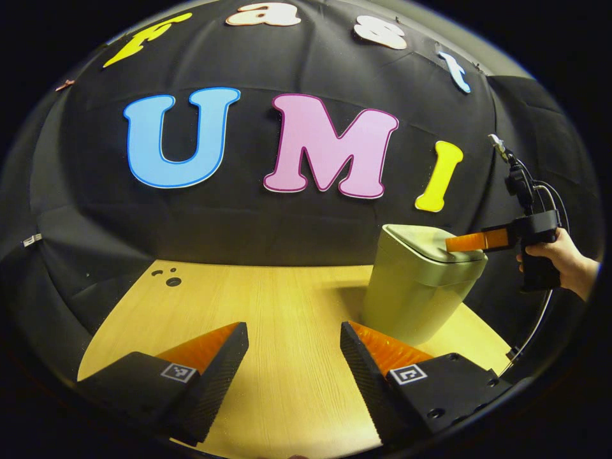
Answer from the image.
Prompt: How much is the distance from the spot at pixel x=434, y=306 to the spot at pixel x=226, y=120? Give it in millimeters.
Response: 653mm.

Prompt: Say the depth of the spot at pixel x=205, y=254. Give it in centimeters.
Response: 62.1cm.

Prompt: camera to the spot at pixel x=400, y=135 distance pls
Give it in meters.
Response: 0.493m.

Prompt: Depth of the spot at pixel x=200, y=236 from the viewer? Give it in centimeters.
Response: 57.7cm.

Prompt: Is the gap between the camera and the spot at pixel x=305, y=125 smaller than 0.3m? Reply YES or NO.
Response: NO.

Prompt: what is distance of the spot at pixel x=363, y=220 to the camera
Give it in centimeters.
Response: 62.6cm.

